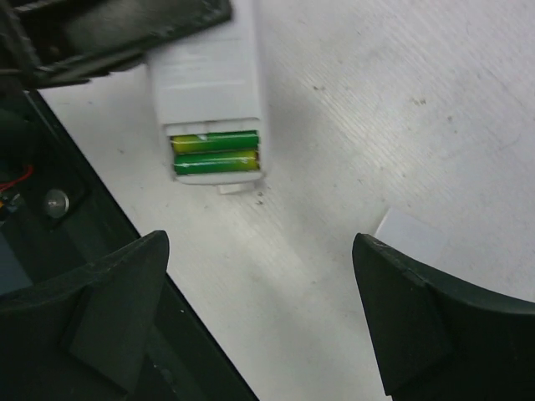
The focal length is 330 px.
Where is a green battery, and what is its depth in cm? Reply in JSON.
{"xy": [240, 160], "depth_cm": 16.3}
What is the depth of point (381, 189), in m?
0.262
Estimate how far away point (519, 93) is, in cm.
23.6
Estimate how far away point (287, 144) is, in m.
0.282
